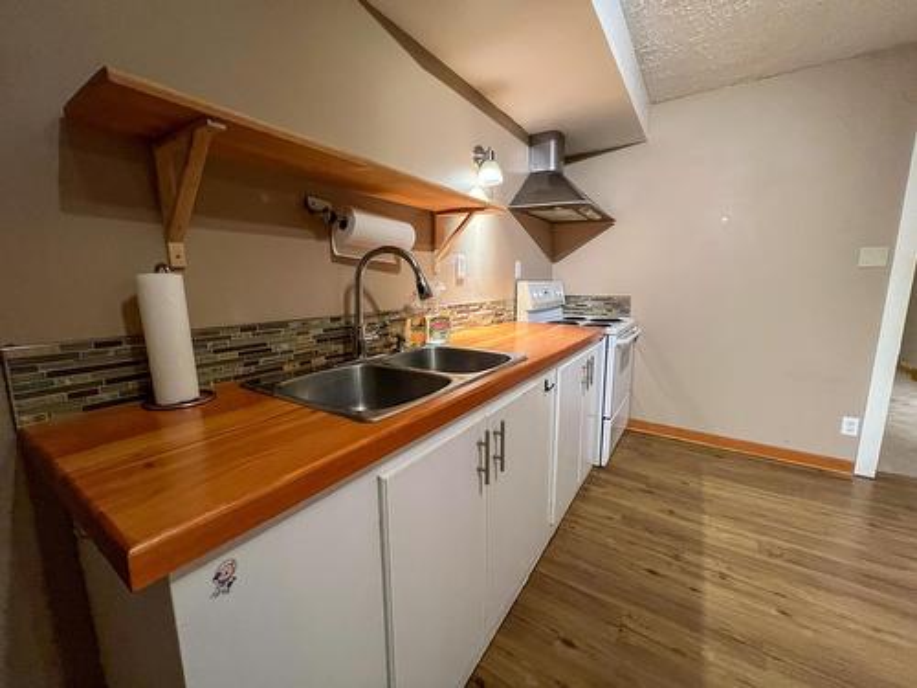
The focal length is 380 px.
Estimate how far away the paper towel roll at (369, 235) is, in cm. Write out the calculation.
Endpoints: (331, 230), (416, 238)
Physical size: about 28.8 cm
Apparent size = sqrt((416 - 331)^2 + (238 - 230)^2) = 85 px
Distance from the camera = focal length * physical size / apparent size = 380 * 28.8 / 85 = 128.8 cm
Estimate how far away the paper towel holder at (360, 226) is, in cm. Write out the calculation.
Endpoints: (304, 206), (416, 237)
Physical size: about 38.0 cm
Apparent size = sqrt((416 - 304)^2 + (237 - 206)^2) = 116 px
Distance from the camera = focal length * physical size / apparent size = 380 * 38.0 / 116 = 124.5 cm
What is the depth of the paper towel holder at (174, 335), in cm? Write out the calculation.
Endpoints: (155, 266), (183, 407)
Physical size: about 31.7 cm
Apparent size = sqrt((183 - 155)^2 + (407 - 266)^2) = 144 px
Distance from the camera = focal length * physical size / apparent size = 380 * 31.7 / 144 = 83.7 cm
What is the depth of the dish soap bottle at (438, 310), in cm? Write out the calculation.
Endpoints: (437, 281), (439, 345)
Physical size: about 27.0 cm
Apparent size = sqrt((439 - 437)^2 + (345 - 281)^2) = 64 px
Distance from the camera = focal length * physical size / apparent size = 380 * 27.0 / 64 = 160.3 cm
